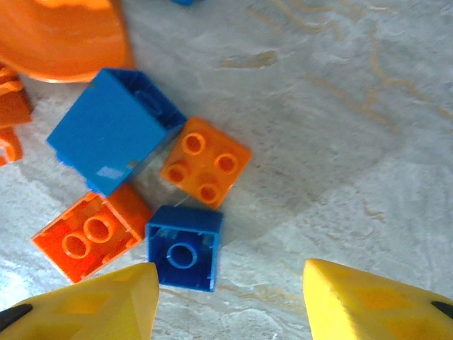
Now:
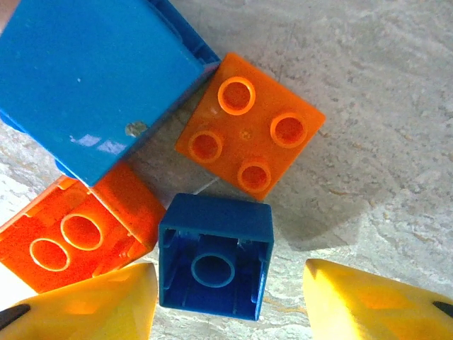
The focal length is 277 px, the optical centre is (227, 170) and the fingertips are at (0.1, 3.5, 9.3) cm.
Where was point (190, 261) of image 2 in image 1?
[166, 249]
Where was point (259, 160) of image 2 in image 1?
[210, 182]
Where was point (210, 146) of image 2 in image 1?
[180, 174]
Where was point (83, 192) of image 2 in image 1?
[100, 203]
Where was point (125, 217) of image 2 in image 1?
[125, 219]
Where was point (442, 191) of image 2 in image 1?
[340, 203]
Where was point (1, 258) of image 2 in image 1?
[43, 249]
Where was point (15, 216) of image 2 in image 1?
[55, 219]
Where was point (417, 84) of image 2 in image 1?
[311, 134]
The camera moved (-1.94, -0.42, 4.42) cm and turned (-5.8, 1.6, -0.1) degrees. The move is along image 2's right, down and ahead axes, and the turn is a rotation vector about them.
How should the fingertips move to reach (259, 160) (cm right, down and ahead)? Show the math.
Match in image 1: (210, 182)
Lens distortion: small
With the camera's turn undone = (210, 182) rotated by (5.8, -1.6, 0.1) degrees = (202, 154)
Shift in x = 202 − 259 = -57 px
Pixels from centre = 202 − 227 = -25 px
Depth = (focal length × move right − pixels from centre × move ahead) ÷ shift = (277 × (-1.94) − (-25) × 4.42) ÷ (-57) = (-537.38 − (-110.5)) ÷ (-57) = -426.88 ÷ (-57) = 7.5 cm
Right of the camera = (x − centre x) × depth ÷ focal length = (259 − 227) × 7.5 ÷ 277 = 0.9 cm
Down from the camera = (y − centre y) × depth ÷ focal length = (160 − 170) × 7.5 ÷ 277 = -0.3 cm
From the fingertips = (right, down, depth) − fingertips = (0.9, -0.3, 7.5) − (0.1, 3.5, 9.3) = (0.8, -3.8, -1.8) cm
Between the fingers? no
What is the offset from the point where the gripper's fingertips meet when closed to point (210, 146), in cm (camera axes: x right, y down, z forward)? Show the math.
Match in image 1: (180, 174)
Lens distortion: small
With the camera's turn undone = (180, 174) rotated by (5.8, -1.6, 0.1) degrees = (172, 146)
Shift in x = 172 − 210 = -38 px
Pixels from centre = 172 − 227 = -55 px
Depth = (focal length × move right − pixels from centre × move ahead) ÷ shift = (277 × (-1.94) − (-55) × 4.42) ÷ (-38) = (-537.38 − (-243.1)) ÷ (-38) = -294.28 ÷ (-38) = 7.7 cm
Right of the camera = (x − centre x) × depth ÷ focal length = (210 − 227) × 7.7 ÷ 277 = -0.5 cm
Down from the camera = (y − centre y) × depth ÷ focal length = (146 − 170) × 7.7 ÷ 277 = -0.7 cm
From the fingertips = (right, down, depth) − fingertips = (-0.5, -0.7, 7.7) − (0.1, 3.5, 9.3) = (-0.6, -4.2, -1.6) cm
Between the fingers? no
